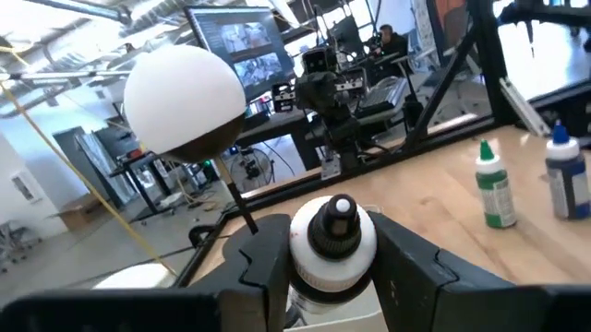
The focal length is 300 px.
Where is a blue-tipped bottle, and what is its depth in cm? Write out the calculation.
Location: (565, 160)
Edge pixels: (560, 122), (572, 218)
Size in pixels = √((572 - 560)² + (218 - 122)²) = 97 px
True size ≈ 11.6 cm
Depth = focal length · true size / size in pixels = 300 · 11.6 / 97 = 35.9 cm
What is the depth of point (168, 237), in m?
3.38
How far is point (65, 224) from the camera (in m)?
5.20
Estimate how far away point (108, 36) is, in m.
4.51
